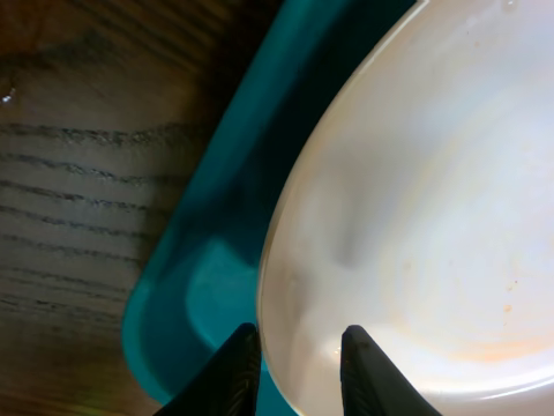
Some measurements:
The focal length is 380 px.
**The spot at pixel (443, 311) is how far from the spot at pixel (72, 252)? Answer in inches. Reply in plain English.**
A straight line from the spot at pixel (72, 252) to the spot at pixel (443, 311) would be 4.2 in long.

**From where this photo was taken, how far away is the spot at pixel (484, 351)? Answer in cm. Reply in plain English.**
Relative to the camera, the spot at pixel (484, 351) sits at a depth of 12.0 cm.

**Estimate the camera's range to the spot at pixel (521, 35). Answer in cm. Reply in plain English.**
Relative to the camera, the spot at pixel (521, 35) sits at a depth of 7.6 cm.

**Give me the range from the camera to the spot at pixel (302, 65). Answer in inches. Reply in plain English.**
Along the camera's viewing axis, the spot at pixel (302, 65) is 3.2 in out.

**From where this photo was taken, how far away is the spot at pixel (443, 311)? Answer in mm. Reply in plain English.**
The spot at pixel (443, 311) appears at a camera distance of 110 mm.

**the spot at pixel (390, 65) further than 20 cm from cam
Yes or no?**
no

